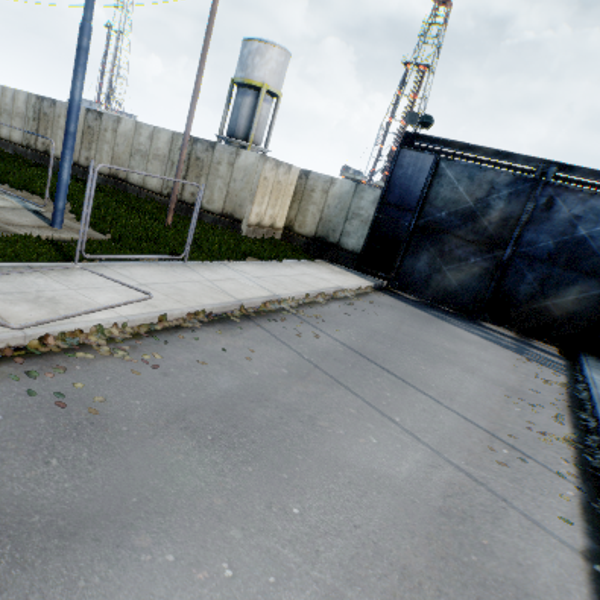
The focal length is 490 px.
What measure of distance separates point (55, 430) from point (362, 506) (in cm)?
342

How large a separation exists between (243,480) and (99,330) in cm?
382

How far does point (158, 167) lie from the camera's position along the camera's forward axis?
2292 centimetres

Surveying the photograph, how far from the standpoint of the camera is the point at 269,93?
41.1m

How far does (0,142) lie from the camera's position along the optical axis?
27.9 m

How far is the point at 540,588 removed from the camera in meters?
4.99

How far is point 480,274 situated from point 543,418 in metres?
10.9

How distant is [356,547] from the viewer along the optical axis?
4.63 m

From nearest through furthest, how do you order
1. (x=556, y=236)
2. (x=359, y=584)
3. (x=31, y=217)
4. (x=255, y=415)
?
1. (x=359, y=584)
2. (x=255, y=415)
3. (x=31, y=217)
4. (x=556, y=236)

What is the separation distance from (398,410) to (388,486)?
101 inches

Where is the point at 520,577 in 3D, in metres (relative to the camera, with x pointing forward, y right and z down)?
(5.04, 2.21, 2.84)

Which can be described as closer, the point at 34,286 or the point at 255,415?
the point at 255,415

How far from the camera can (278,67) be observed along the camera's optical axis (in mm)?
40560

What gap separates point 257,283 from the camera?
13792 mm

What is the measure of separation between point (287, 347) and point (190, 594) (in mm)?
6505

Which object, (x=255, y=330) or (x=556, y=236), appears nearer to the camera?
(x=255, y=330)

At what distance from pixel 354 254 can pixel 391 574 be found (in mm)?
18779

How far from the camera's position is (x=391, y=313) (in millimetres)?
16422

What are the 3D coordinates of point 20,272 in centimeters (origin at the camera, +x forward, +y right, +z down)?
(850, -518, -50)

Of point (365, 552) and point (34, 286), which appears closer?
point (365, 552)

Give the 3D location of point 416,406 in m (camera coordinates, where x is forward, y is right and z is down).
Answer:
(8.87, 2.04, 1.93)

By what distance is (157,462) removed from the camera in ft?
15.9

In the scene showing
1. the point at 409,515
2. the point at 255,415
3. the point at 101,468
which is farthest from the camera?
the point at 255,415
